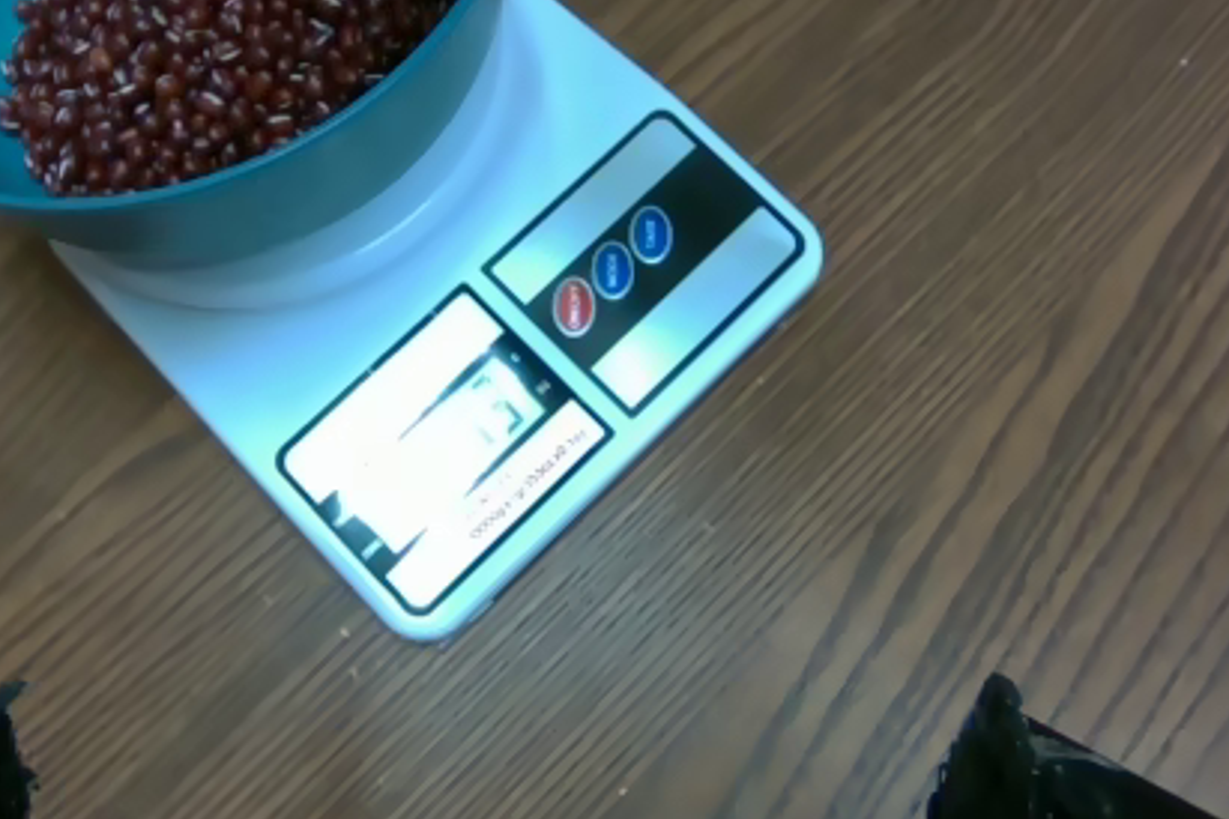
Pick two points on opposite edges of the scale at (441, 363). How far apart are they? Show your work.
Actual span ≈ 15.1 cm
Edges: (238, 459), (642, 73)
Span in the image = √((642 - 238)² + (459 - 73)²) = 559 px
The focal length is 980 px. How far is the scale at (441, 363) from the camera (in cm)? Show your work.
Depth = focal length · actual span / span in the image = 980 · 15.1 / 559 = 26.5 cm
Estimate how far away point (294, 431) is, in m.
0.25
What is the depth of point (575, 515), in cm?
24.3
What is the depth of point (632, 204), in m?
0.26
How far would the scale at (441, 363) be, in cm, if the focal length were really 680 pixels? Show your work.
Depth = focal length · actual span / span in the image = 680 · 15.1 / 559 = 18.4 cm
